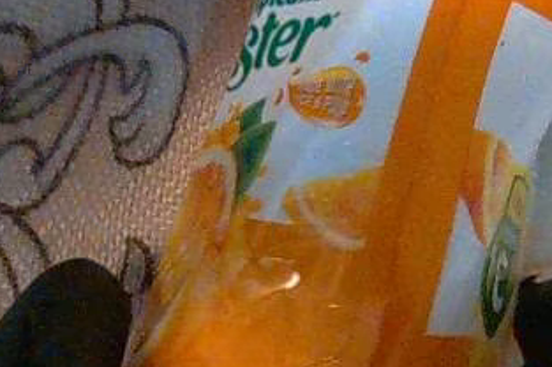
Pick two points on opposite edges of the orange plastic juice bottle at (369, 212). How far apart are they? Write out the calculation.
Actual span ≈ 4.7 cm
Edge pixels: (201, 158), (519, 261)
Span in pixels = √((519 - 201)² + (261 - 158)²) = 334 px
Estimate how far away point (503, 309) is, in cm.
8.8
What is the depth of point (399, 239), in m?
0.089
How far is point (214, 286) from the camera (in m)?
0.094
